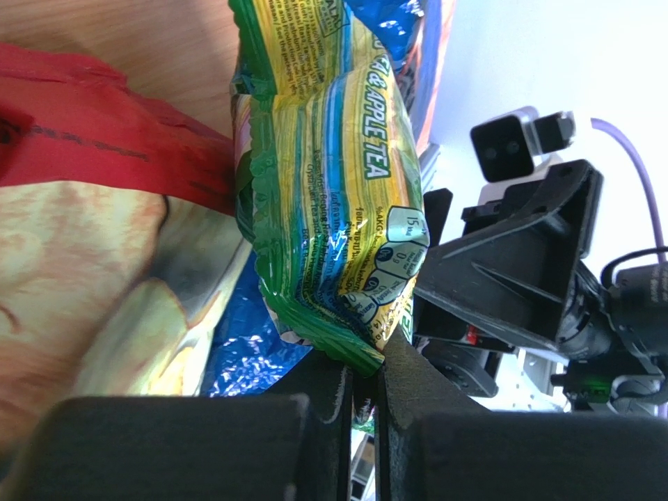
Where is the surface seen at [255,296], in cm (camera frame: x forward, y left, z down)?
(20.1, 3.4, 2.0)

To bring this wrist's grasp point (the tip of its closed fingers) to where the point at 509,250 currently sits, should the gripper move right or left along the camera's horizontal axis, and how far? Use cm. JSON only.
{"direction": "right", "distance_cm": 7.3}

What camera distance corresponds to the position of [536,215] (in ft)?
0.696

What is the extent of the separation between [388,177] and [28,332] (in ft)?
0.221

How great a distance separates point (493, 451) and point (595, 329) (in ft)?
0.998

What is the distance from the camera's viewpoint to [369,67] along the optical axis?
0.105 metres

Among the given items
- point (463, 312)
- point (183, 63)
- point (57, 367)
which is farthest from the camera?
point (463, 312)

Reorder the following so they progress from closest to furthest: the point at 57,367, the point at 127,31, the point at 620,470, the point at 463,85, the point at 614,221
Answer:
the point at 620,470 < the point at 57,367 < the point at 127,31 < the point at 463,85 < the point at 614,221

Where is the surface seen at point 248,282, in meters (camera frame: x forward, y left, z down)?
(0.198, 0.036, 0.014)

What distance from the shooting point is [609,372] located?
30.3 cm

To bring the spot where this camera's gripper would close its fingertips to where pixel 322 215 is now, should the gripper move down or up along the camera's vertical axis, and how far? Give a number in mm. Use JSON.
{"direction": "up", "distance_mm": 28}

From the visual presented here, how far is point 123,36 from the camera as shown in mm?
133

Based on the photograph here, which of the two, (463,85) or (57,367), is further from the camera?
(463,85)

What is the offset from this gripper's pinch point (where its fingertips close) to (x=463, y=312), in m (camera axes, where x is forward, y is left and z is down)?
(0.043, -0.045, 0.006)

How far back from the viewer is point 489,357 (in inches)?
15.96

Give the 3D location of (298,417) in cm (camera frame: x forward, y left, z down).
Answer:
(3.4, 0.3, 1.3)

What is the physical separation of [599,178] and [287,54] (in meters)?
0.195

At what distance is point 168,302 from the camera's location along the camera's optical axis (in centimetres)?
11.1

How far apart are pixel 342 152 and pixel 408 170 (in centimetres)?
1.5

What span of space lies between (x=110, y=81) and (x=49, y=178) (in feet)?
0.181

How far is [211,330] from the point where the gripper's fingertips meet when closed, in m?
0.068

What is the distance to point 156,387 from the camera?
0.455 feet

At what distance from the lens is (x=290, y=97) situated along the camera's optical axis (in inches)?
4.23

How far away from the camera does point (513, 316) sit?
8.15 inches

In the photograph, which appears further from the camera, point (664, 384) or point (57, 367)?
point (664, 384)

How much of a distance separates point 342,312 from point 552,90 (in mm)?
555
